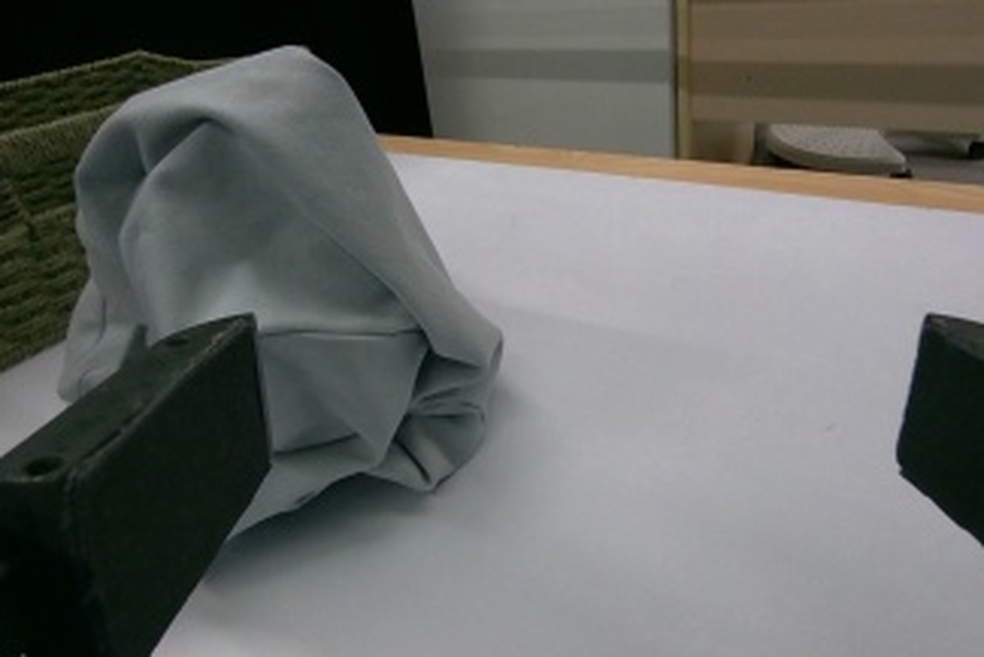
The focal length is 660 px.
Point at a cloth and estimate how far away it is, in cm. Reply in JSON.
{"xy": [258, 234], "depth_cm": 23.0}
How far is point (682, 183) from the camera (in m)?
0.486
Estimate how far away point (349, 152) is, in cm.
23.5
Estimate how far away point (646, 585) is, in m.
0.210
